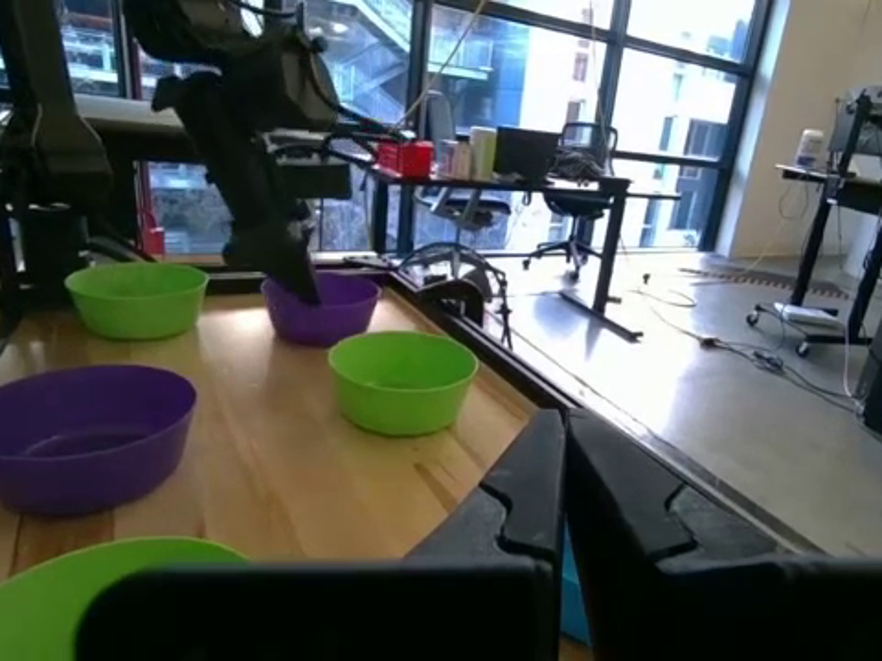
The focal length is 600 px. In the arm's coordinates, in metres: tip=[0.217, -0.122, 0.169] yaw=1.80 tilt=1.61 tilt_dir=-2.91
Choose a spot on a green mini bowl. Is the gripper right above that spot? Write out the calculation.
Green mini bowl: at (15, 623)
Going straight down, the gripper lands: below the image
Gap right in the image: about -0.184 m
Gap up in the image: about 0.081 m
Image right, in the arm's axes = (cos(yaw), sin(yaw)) = (cos(1.80), sin(1.80)) = (-0.227, 0.974)
Image up, in the arm's axes = (-sin(yaw), cos(yaw)) = (-0.974, -0.227)
Move = gap right * image right + gap up * image up = -0.184 * (-0.227, 0.974) + 0.081 * (-0.974, -0.227) = (-0.037, -0.198) m
Target = tip + move = (0.217, -0.122) + (-0.037, -0.198) = (0.180, -0.320) m
Distance to move = sqrt((-0.037)^2 + (-0.198)^2) = 0.201 m
Lined up (within 0.02 m)? 0.201 >= 0.02, so no
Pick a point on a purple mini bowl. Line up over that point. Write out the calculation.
Purple mini bowl: at (72, 434)
Going straight down, the gripper lands: below the image
Gap right in the image: about -0.283 m
Gap up in the image: about 0.249 m
Image right, in the arm's axes = (cos(yaw), sin(yaw)) = (cos(1.80), sin(1.80)) = (-0.227, 0.974)
Image up, in the arm's axes = (-sin(yaw), cos(yaw)) = (-0.974, -0.227)
Move = gap right * image right + gap up * image up = -0.283 * (-0.227, 0.974) + 0.249 * (-0.974, -0.227) = (-0.178, -0.332) m
Target = tip + move = (0.217, -0.122) + (-0.178, -0.332) = (0.039, -0.454) m
Distance to move = sqrt((-0.178)^2 + (-0.332)^2) = 0.377 m
Already lined up (within 0.02 m)? 0.377 >= 0.02, so no
